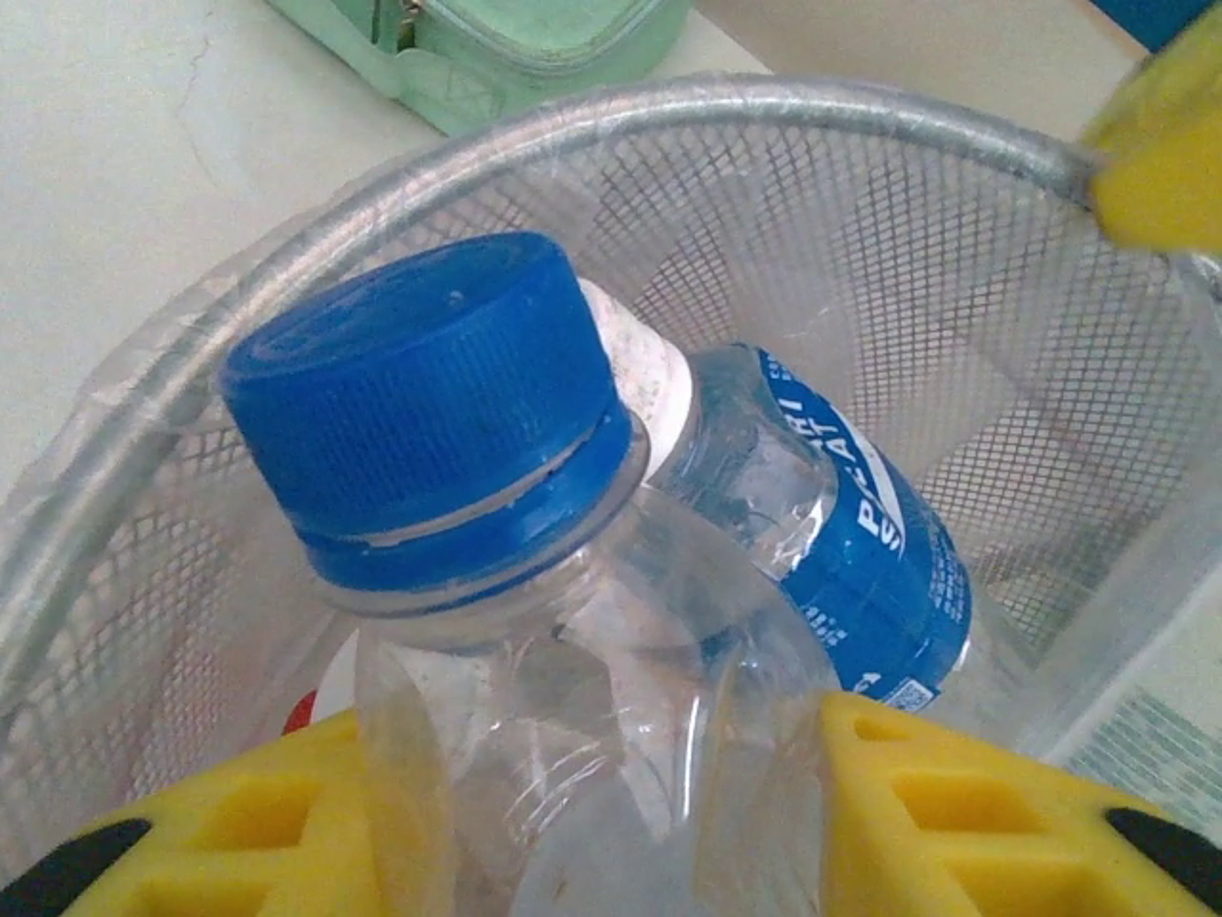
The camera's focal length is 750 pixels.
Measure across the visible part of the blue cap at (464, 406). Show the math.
Real span: about 3.3 cm
Edges: (272, 485), (602, 350)
Span in pixels = sqrt((602 - 272)^2 + (485 - 350)^2) = 357 px
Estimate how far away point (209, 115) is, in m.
0.40
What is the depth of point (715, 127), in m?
0.13
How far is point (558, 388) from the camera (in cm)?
6.8
